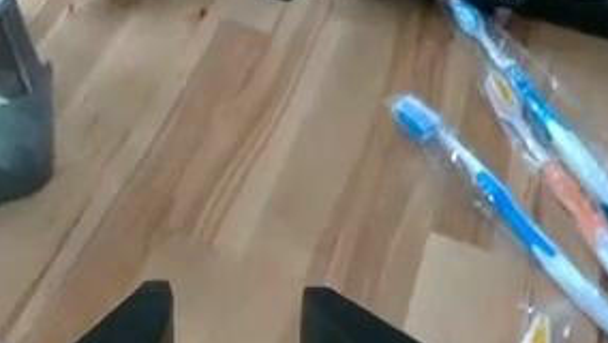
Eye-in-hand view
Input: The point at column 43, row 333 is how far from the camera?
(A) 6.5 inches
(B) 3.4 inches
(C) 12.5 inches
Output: C
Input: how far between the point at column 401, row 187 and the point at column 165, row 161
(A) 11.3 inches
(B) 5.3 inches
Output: B
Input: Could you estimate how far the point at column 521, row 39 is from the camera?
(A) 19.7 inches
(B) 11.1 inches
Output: A
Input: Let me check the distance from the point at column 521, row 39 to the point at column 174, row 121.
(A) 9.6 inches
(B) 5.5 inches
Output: A
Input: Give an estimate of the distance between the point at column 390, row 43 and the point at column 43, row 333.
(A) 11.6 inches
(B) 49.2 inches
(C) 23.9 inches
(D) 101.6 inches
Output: A
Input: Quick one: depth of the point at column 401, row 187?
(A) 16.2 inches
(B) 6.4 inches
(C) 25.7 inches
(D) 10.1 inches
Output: A
